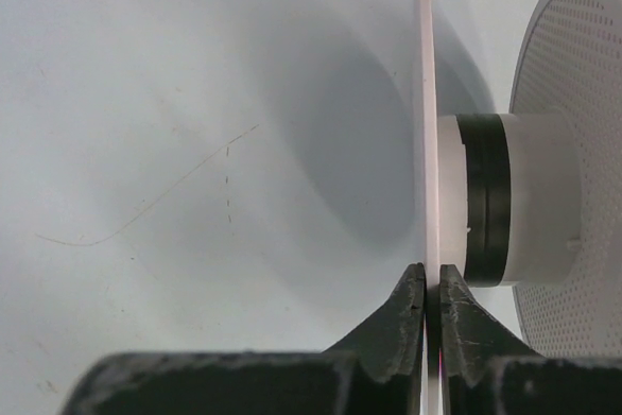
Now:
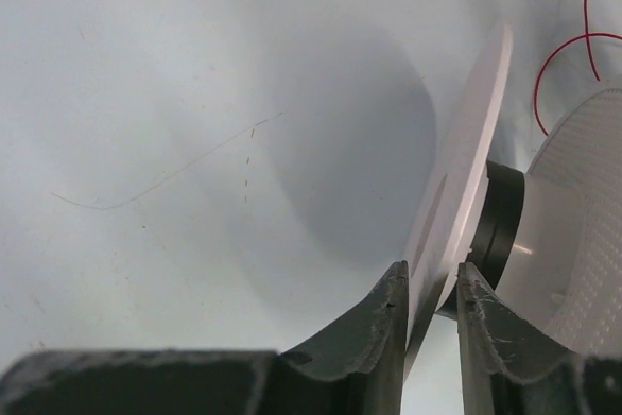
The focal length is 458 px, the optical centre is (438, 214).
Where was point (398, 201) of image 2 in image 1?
[384, 203]
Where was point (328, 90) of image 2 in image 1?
[299, 98]
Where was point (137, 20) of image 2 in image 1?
[94, 49]
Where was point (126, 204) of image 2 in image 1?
[112, 237]
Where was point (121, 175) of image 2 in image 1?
[102, 209]
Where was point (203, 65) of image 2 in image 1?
[168, 87]
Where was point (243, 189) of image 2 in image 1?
[226, 209]
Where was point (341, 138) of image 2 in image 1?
[318, 146]
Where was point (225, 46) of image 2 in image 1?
[187, 65]
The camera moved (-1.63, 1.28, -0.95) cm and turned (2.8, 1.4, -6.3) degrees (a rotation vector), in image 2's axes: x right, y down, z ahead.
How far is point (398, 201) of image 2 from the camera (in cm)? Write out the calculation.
In image 1: (384, 203)
Lens distortion: small
Corrected for the turn = (384, 203) rotated by (-2.8, -1.4, 6.3) degrees = (373, 219)
Disparity in x = 373 - 398 = -25 px
Pixels from centre = 373 - 438 = -65 px
Depth = (focal length * move right - pixels from centre * move ahead) / disparity = (458 * (-1.63) - (-65) * (-0.95)) / (-25) = (-746.54 - 61.75) / (-25) = -808.29 / (-25) = 32.3 cm
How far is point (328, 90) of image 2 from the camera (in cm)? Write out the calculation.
In image 1: (299, 98)
Lens distortion: small
Corrected for the turn = (299, 98) rotated by (-2.8, -1.4, 6.3) degrees = (301, 106)
Disparity in x = 301 - 328 = -27 px
Pixels from centre = 301 - 438 = -137 px
Depth = (focal length * move right - pixels from centre * move ahead) / disparity = (458 * (-1.63) - (-137) * (-0.95)) / (-27) = (-746.54 - 130.15) / (-27) = -876.69 / (-27) = 32.5 cm
